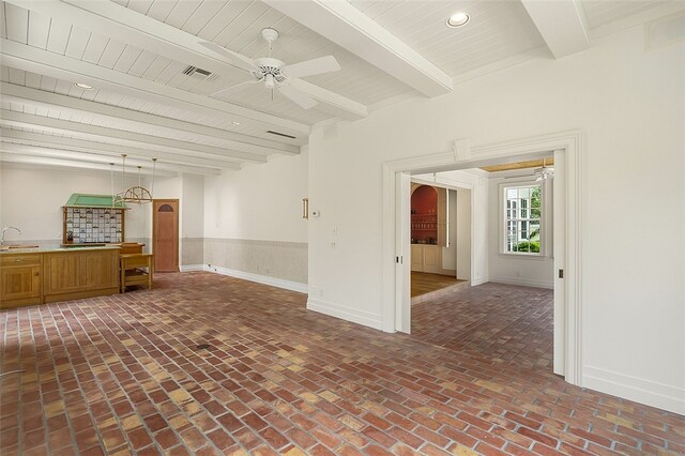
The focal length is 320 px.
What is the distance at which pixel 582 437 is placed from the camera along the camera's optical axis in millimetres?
2152

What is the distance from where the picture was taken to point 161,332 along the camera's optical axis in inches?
168

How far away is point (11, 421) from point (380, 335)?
3427 mm

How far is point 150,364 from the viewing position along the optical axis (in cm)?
327

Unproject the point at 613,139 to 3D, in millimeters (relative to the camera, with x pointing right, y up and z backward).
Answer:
(2284, 743, -2715)

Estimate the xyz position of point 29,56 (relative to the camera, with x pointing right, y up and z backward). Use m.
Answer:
(-2.89, 1.59, -2.98)

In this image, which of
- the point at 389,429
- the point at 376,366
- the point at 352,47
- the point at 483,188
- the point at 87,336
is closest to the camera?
the point at 389,429

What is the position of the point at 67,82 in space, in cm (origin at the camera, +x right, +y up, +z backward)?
(-326, 172, -383)

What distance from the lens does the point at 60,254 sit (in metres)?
5.95

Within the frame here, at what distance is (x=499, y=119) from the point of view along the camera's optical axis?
11.0 ft

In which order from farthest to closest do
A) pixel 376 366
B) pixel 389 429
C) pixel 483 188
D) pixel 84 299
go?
pixel 483 188
pixel 84 299
pixel 376 366
pixel 389 429

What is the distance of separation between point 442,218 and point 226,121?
6.04 m

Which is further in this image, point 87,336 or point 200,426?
point 87,336

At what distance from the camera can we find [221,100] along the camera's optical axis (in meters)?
4.28

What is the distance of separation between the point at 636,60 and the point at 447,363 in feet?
10.3

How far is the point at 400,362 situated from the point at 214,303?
3.86 metres

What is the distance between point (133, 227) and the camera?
401 inches

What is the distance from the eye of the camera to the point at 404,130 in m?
4.15

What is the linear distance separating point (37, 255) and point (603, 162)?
27.1 feet

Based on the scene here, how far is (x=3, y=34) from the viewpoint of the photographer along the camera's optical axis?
281cm

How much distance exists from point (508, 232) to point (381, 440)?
23.9 ft

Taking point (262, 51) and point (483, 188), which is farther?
point (483, 188)

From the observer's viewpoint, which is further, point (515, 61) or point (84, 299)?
point (84, 299)
